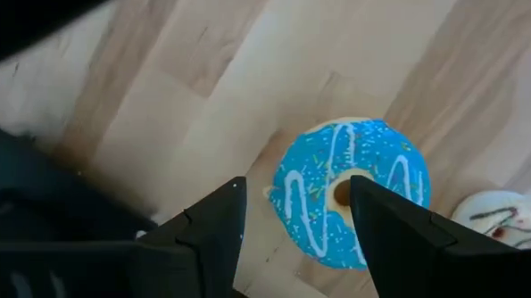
In the plane at right angles to the fingers, the tool must move to align with the small white donut at (500, 219) by 11 cm right and 4 cm down.
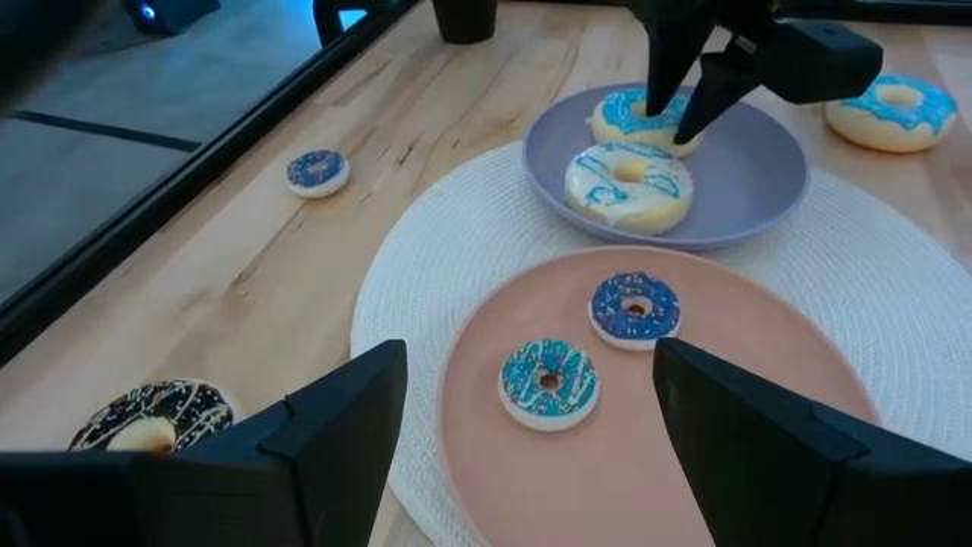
In the plane at right angles to the fingers, the tool must move to align with the purple plate at (760, 181) by 18 cm right and 0 cm up.
